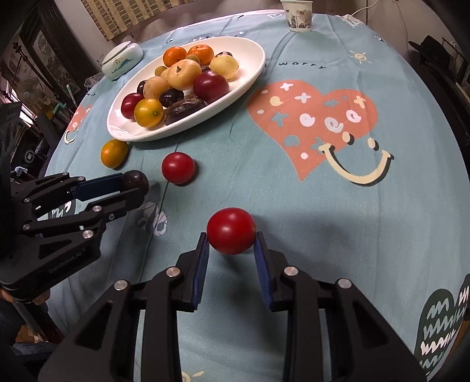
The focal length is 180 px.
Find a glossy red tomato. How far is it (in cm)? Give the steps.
Pixel: (231, 227)
Edges: (206, 231), (255, 231)
Apparent size = 255 − 206 = 49 px
Physical size ≈ 3.2 cm
Distance from the camera = focal length × physical size / apparent size = 180 × 3.2 / 49 = 11.8 cm
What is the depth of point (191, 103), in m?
0.164
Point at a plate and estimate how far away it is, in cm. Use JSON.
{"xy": [250, 56], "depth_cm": 20.8}
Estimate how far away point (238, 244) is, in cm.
10.8
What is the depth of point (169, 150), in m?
0.189
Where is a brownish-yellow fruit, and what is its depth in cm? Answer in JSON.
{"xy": [183, 73], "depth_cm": 17.1}
